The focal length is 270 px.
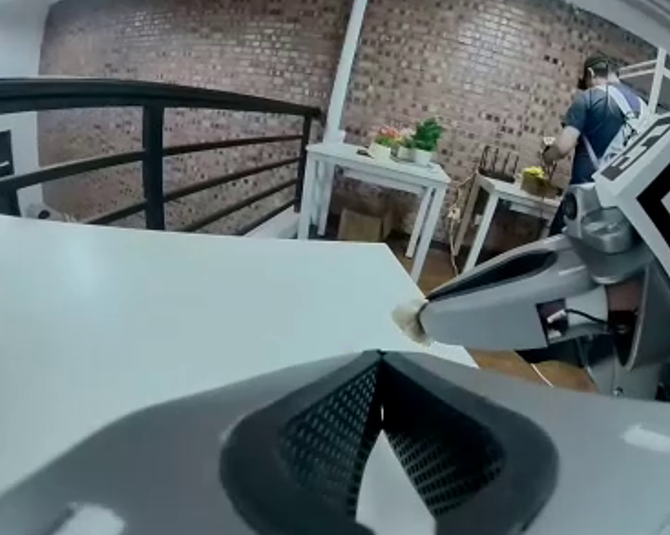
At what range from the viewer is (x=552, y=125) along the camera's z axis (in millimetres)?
1637

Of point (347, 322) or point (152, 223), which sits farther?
point (152, 223)

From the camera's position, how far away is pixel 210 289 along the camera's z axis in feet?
1.031

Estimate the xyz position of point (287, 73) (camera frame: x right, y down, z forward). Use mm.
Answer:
(-468, -1639, 2051)

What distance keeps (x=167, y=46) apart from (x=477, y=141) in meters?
3.267

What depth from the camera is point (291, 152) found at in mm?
2369

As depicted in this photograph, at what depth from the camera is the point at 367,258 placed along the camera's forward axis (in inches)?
16.87

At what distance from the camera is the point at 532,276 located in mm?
126

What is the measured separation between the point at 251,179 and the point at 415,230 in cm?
164.8

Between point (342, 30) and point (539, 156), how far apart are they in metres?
1.981

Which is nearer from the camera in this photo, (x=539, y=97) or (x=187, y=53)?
(x=539, y=97)

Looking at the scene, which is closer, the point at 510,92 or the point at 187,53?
the point at 510,92

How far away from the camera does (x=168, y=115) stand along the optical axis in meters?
2.552

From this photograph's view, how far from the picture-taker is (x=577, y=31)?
1194 millimetres

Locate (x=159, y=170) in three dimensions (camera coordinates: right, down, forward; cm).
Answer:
(-64.9, -32.6, 91.2)

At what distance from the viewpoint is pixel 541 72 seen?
146.9 centimetres

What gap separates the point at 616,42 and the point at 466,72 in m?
1.462

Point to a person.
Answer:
(605, 123)
